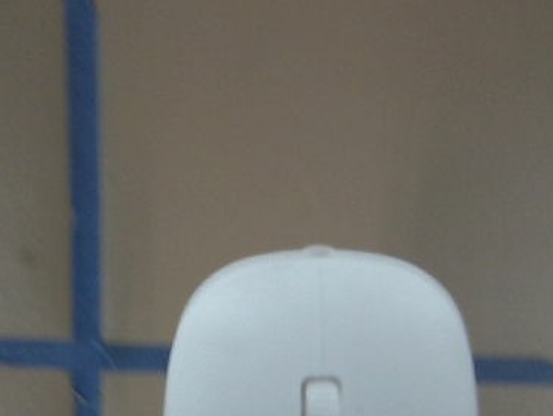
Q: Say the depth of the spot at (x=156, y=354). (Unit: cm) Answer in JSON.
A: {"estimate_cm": 23.7}
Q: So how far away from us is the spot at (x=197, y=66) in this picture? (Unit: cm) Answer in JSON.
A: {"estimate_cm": 22.7}
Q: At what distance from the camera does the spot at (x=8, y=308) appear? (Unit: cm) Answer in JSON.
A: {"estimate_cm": 23.1}
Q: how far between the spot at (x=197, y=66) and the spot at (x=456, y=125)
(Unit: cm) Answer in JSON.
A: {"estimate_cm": 8.6}
